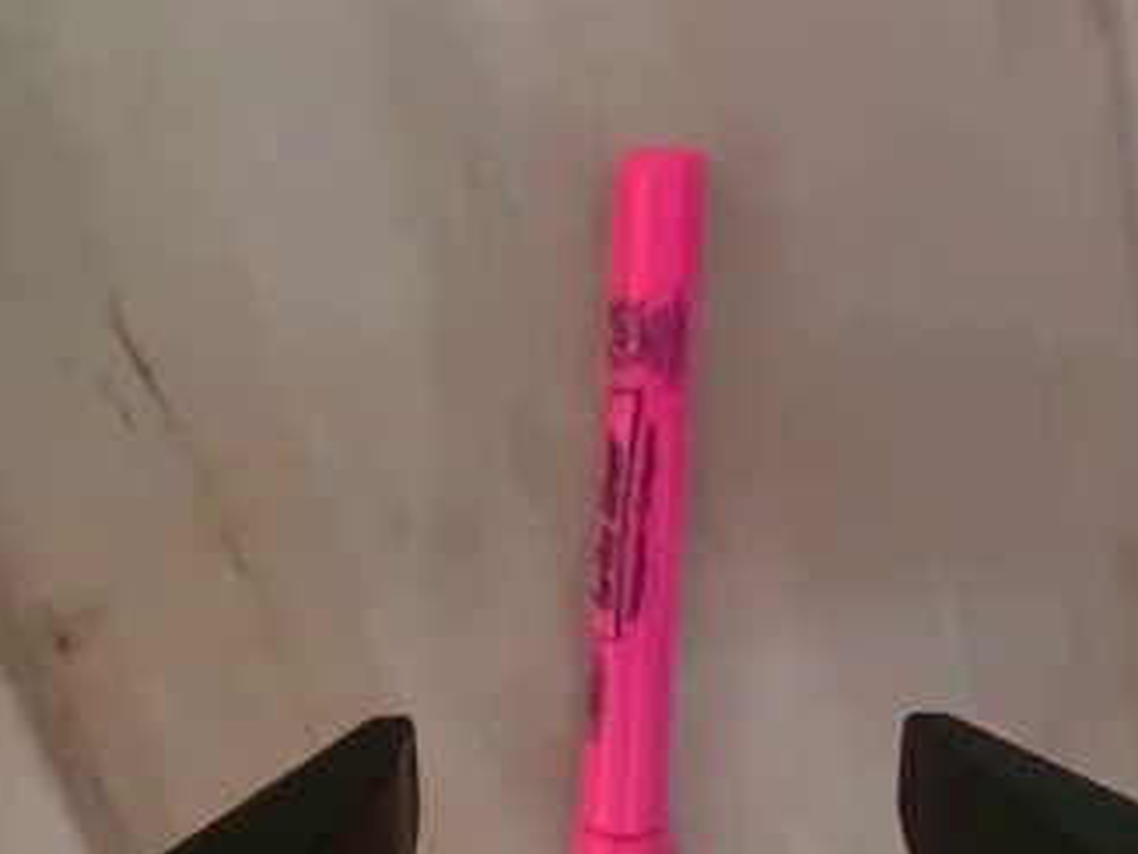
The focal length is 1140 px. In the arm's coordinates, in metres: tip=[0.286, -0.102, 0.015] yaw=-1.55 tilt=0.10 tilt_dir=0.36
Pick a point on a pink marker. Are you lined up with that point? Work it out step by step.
Pink marker: at (628, 603)
Going straight down, the gripper lands at: (660, 688)
Offset right in the image ~ -0.004 m
Offset up in the image ~ 0.010 m
Image right, in the arm's axes = (cos(yaw), sin(yaw)) = (cos(-1.55), sin(-1.55)) = (0.021, -1.000)
Image up, in the arm's axes = (-sin(yaw), cos(yaw)) = (1.000, 0.021)
Move = offset right * image right + offset up * image up = -0.004 * (0.021, -1.000) + 0.010 * (1.000, 0.021) = (0.010, 0.004) m
New position = tip + move = (0.286, -0.102) + (0.010, 0.004) = (0.296, -0.098) m
Length of the move = sqrt(0.010**2 + 0.004**2) = 0.011 m
Lined up (within 0.02 m)? 0.011 < 0.02, so yes
